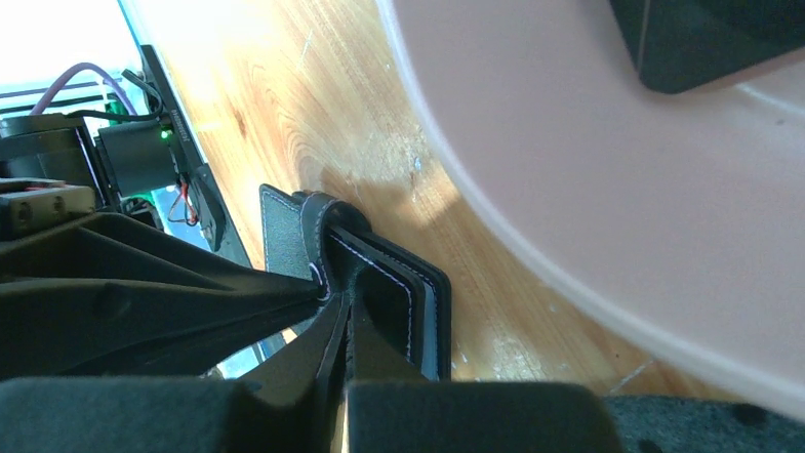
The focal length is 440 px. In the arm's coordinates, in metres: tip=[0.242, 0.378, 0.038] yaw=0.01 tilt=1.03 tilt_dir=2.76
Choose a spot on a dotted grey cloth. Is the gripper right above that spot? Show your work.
Dotted grey cloth: pixel (700, 445)
Going straight down, the gripper lands at: (348, 301)
Gap right in the picture ≈ 0.094 m
Gap up in the picture ≈ 0.024 m (as if seen from straight overhead; perspective puts the point's pixel below the landing spot)
Picture right, in the arm's axes = (cos(yaw), sin(yaw)) = (cos(0.01), sin(0.01)) = (1.000, 0.010)
Picture up, in the arm's axes = (-sin(yaw), cos(yaw)) = (-0.010, 1.000)
Move = gap right * picture right + gap up * picture up = 0.094 * (1.000, 0.010) + 0.024 * (-0.010, 1.000) = (0.094, 0.025) m
Goal = tip + move = (0.242, 0.378) + (0.094, 0.025) = (0.336, 0.403) m
Distance to move = sqrt(0.094^2 + 0.025^2) = 0.097 m
Lined up (within 0.02 m)? 0.097 >= 0.02, so no
